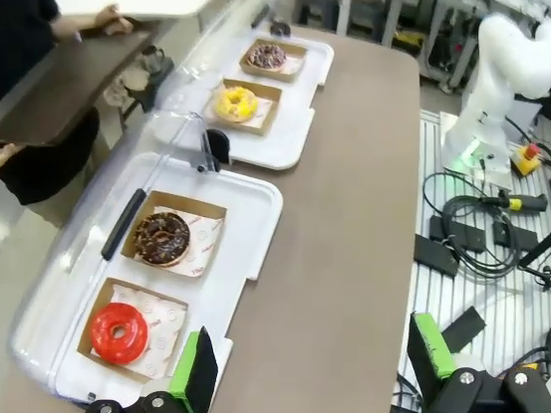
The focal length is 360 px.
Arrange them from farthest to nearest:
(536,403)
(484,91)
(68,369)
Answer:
(484,91) > (68,369) > (536,403)

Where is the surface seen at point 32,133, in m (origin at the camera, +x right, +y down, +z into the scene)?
(-0.409, -0.128, 0.507)

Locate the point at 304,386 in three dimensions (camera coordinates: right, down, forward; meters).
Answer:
(0.042, 0.260, 0.476)

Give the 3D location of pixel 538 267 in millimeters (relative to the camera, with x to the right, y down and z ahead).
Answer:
(676, 148, 747)

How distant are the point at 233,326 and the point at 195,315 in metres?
0.060

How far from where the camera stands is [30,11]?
584mm

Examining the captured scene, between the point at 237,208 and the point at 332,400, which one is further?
the point at 237,208

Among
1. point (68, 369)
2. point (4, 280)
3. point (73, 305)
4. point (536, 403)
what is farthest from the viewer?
point (4, 280)

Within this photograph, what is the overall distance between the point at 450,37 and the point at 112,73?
2576 millimetres

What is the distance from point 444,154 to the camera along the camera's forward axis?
933 millimetres

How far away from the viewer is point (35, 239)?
1.557 meters

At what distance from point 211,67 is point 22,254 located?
5.150 ft

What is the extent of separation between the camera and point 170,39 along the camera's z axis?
2.399 m

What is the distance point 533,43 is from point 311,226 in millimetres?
624

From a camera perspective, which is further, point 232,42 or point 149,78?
point 149,78

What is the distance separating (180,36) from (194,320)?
244.6 centimetres

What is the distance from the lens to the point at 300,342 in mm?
513

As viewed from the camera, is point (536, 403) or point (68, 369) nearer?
point (536, 403)

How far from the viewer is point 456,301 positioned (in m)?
0.706

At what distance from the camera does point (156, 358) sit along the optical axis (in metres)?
0.480

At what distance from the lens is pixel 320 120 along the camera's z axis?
2.521 ft

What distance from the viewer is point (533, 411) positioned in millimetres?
67

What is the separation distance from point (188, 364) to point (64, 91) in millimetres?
649
